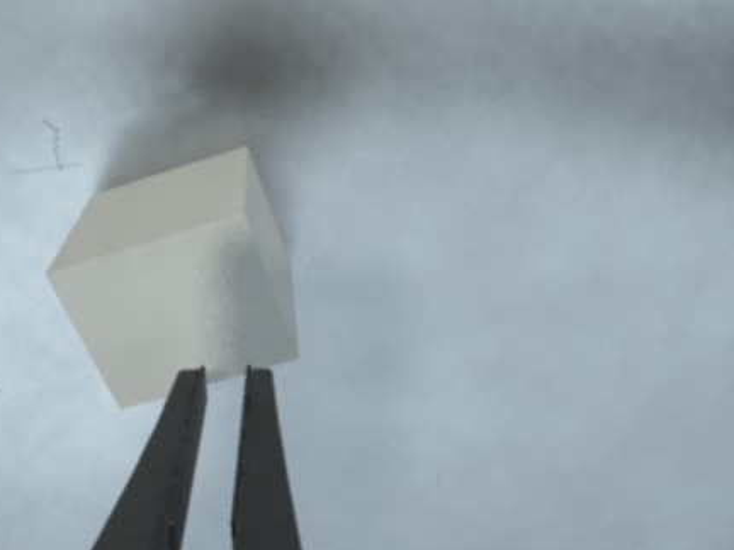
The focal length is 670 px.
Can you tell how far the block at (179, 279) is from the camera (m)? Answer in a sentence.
In camera coordinates, the block at (179, 279) has a depth of 0.108 m.
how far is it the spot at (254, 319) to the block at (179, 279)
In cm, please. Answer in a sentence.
The vector from the spot at (254, 319) to the block at (179, 279) has a length of 1.5 cm.
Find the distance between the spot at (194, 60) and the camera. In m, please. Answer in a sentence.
From the lens, the spot at (194, 60) is about 0.124 m away.
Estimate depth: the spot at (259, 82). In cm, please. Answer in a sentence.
The spot at (259, 82) has a depth from the camera of 12.7 cm.
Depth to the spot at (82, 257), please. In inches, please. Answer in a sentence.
The distance from the camera to the spot at (82, 257) is 4.2 in.
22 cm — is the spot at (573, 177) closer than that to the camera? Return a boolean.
True
